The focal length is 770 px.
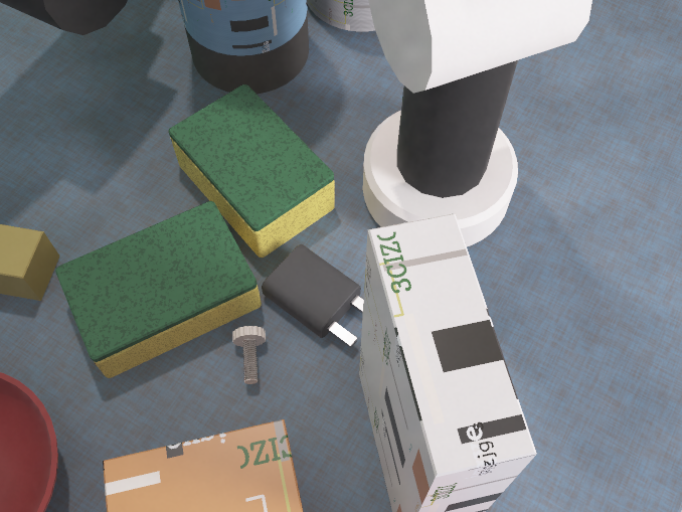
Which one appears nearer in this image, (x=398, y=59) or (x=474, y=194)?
(x=398, y=59)

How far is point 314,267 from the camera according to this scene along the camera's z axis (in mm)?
468

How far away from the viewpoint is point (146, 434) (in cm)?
43.8

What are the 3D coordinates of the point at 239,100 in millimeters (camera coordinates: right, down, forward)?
(-66, -102, 502)

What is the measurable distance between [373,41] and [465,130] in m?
0.20

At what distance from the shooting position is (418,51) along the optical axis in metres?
0.35

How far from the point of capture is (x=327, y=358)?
459 mm

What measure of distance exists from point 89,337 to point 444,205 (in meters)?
0.22

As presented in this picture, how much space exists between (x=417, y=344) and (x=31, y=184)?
345 mm

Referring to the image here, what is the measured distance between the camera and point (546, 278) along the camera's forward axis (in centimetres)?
48.5

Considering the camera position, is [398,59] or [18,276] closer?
[398,59]

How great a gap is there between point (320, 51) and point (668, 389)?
1.104ft

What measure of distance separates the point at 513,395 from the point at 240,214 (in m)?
0.24

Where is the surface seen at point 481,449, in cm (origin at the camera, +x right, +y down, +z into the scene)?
(4.8, 6.6, 26.3)

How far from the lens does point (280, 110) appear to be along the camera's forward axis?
1.802 ft

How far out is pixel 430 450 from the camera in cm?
26.3

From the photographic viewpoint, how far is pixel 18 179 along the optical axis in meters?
0.52

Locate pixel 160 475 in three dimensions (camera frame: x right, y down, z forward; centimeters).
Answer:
(-9.0, 10.9, 38.4)

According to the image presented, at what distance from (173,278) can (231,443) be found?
0.354 feet

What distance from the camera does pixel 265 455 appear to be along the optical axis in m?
0.39
